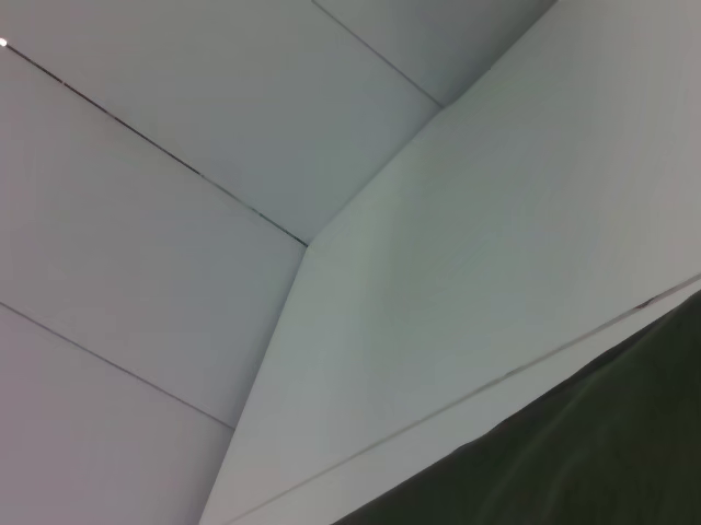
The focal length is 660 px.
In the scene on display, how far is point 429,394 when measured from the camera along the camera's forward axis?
56.5 centimetres

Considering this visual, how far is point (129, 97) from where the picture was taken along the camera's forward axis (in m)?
1.072

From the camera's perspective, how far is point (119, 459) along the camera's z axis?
0.913 metres

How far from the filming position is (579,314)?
0.454 m

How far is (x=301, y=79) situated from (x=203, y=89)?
16.0 cm

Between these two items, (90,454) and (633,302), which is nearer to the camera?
(633,302)

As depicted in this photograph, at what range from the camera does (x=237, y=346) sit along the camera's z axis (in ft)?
3.575

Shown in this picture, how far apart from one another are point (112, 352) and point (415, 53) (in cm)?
62.0

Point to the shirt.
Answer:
(592,447)

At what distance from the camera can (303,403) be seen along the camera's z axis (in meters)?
0.812

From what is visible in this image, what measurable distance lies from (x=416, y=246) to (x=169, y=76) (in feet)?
1.715

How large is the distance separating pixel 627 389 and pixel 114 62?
0.933 metres

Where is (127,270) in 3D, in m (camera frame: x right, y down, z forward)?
(-0.351, 0.009, 1.021)

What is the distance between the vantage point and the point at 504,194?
66.7 centimetres

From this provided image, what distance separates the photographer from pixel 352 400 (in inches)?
27.31

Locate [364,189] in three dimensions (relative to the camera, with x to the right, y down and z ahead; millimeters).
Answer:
(13, -130, 1142)

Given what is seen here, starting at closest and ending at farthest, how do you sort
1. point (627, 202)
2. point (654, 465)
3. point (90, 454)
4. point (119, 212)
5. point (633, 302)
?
point (654, 465), point (633, 302), point (627, 202), point (90, 454), point (119, 212)

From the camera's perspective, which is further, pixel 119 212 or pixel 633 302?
pixel 119 212
